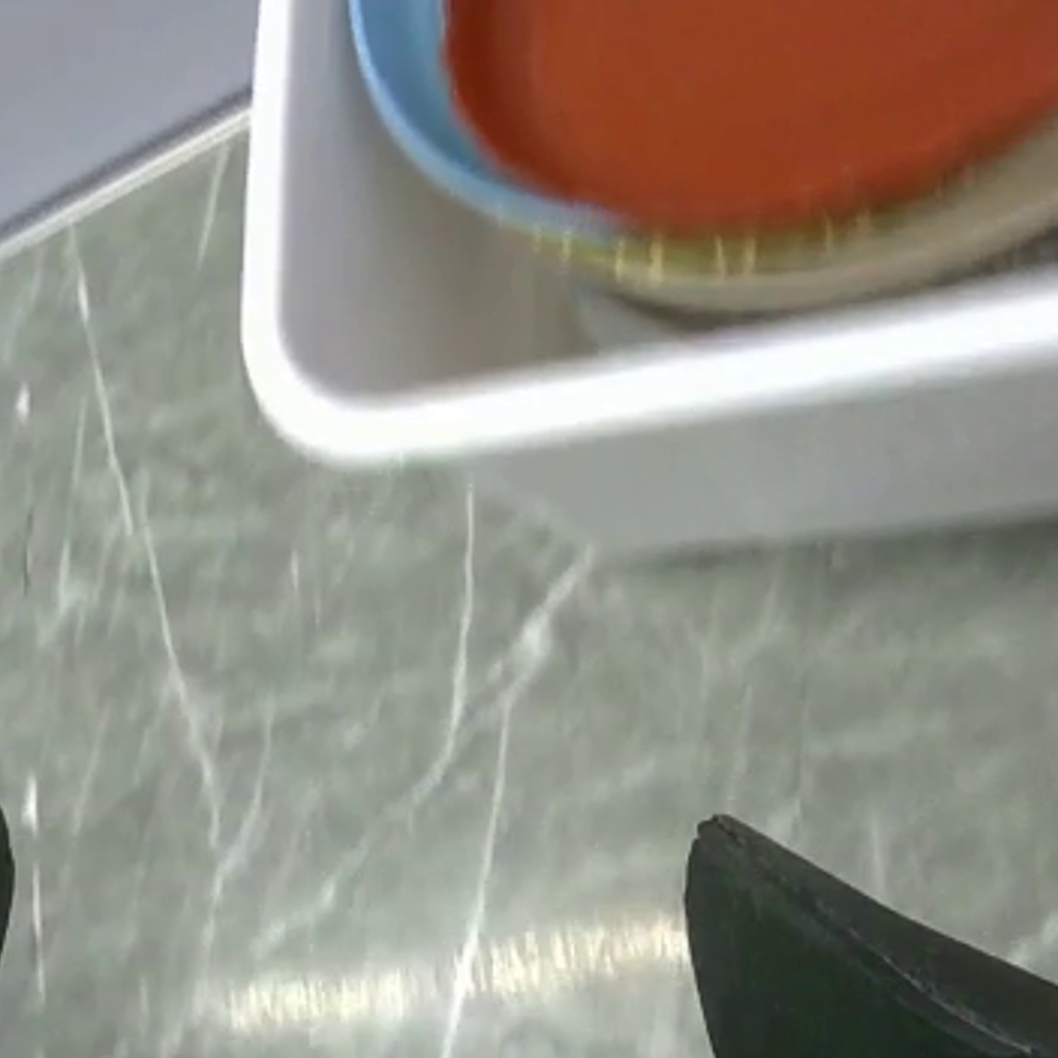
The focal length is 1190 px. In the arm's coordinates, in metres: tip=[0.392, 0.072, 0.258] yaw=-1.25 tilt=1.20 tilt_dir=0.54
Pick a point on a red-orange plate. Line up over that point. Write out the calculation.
Red-orange plate: pixel (779, 73)
Where the gripper would land: (760, 946)
Offset right in the image ≈ 0.049 m
Offset up in the image ≈ 0.182 m
Image right, in the arm's axes = (cos(yaw), sin(yaw)) = (cos(-1.25), sin(-1.25)) = (0.315, -0.949)
Image up, in the arm's axes = (-sin(yaw), cos(yaw)) = (0.949, 0.315)
Move = offset right × image right + offset up × image up = 0.049 × (0.315, -0.949) + 0.182 × (0.949, 0.315) = (0.188, 0.011) m
New position = tip + move = (0.392, 0.072) + (0.188, 0.011) = (0.580, 0.083) m
Distance to move = √(0.188² + 0.011²) = 0.188 m
Lined up to begin with (within 0.02 m)? 0.188 ≥ 0.02, so no
